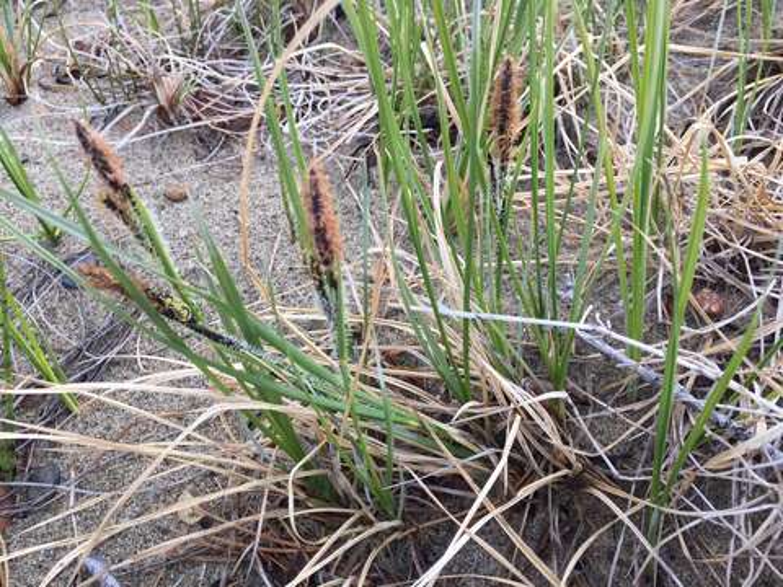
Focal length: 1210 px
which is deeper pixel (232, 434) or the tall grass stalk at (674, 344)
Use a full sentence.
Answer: Of pixel (232, 434) and the tall grass stalk at (674, 344), the more distant from the viewpoint is pixel (232, 434).
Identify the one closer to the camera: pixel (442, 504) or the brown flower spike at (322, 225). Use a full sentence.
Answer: Measured from the camera, the closer of pixel (442, 504) and the brown flower spike at (322, 225) is the brown flower spike at (322, 225).
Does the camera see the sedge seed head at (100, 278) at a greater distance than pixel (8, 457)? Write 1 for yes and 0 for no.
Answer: 0
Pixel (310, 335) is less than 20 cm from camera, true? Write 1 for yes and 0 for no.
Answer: 0
